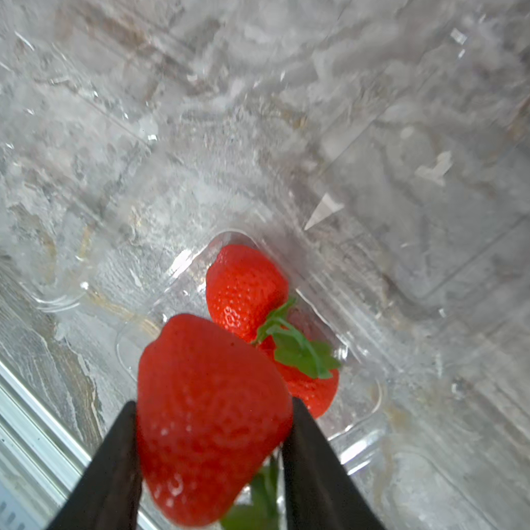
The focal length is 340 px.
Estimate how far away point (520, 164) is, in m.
0.138
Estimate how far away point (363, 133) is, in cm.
15.4
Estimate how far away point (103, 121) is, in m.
0.193
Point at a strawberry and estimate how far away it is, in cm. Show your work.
Location: (212, 401)
Endpoints: (138, 373), (258, 470)
Apparent span = √((258 - 138)² + (470 - 373)²) = 154 px
Real span ≈ 3.6 cm
Distance = focal length × real span / apparent span = 340 × 3.6 / 154 = 7.9 cm
